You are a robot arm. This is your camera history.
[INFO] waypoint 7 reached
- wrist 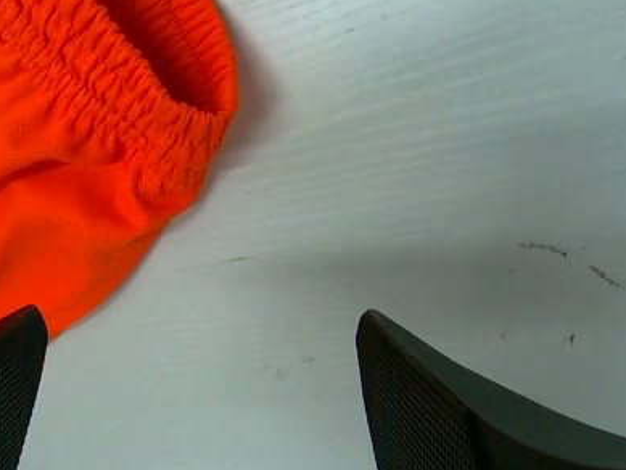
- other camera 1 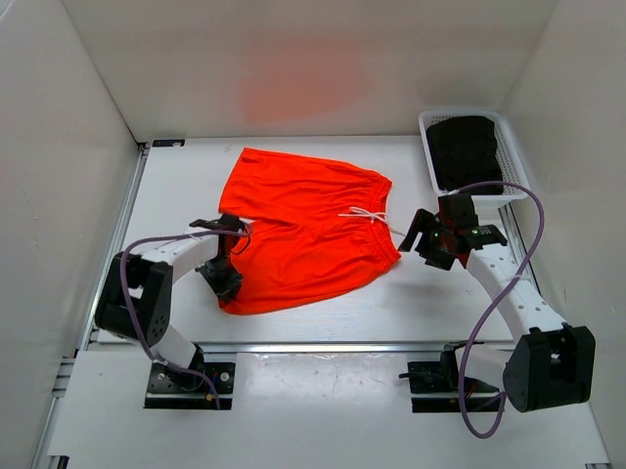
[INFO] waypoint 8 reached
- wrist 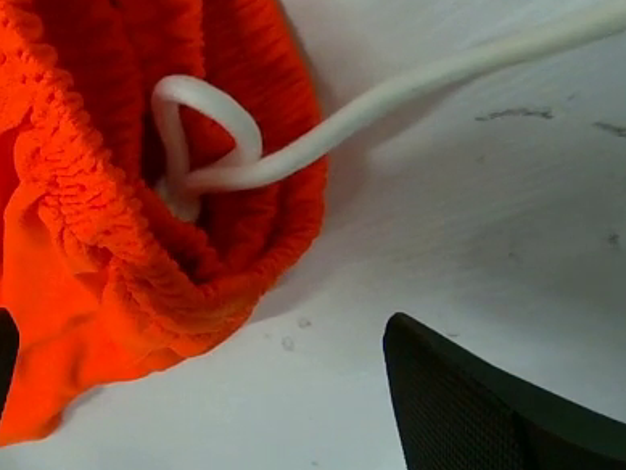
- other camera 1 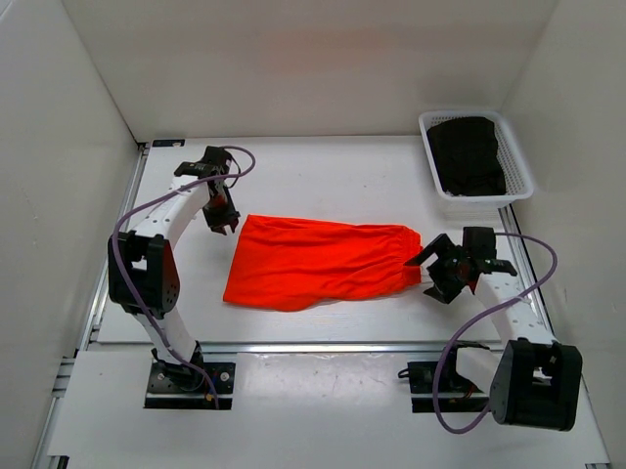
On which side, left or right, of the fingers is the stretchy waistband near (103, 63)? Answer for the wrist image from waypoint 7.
left

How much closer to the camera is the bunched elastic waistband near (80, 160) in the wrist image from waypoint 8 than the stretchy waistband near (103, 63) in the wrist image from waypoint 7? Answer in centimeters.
6.8 cm

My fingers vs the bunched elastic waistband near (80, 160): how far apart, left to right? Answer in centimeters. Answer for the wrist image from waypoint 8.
left by 2.6 cm

